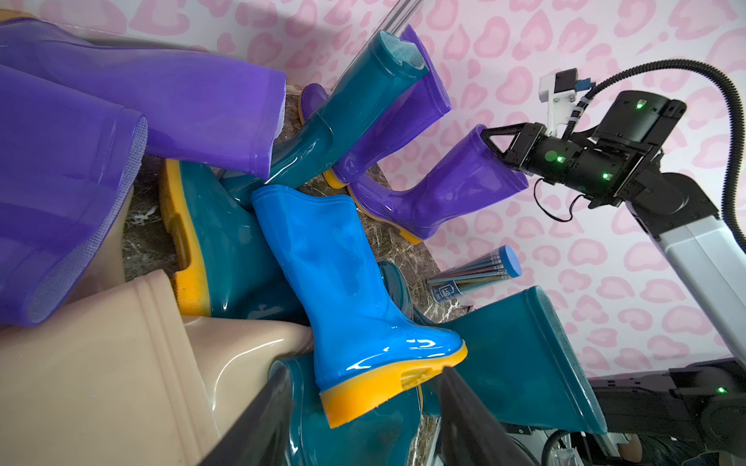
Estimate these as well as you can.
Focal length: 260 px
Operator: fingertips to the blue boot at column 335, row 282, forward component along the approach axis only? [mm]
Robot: roughly 181 mm
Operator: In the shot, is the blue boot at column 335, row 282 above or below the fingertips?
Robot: above
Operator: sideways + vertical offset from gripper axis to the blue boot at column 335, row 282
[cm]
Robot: left: 3.3 cm; down: 9.6 cm
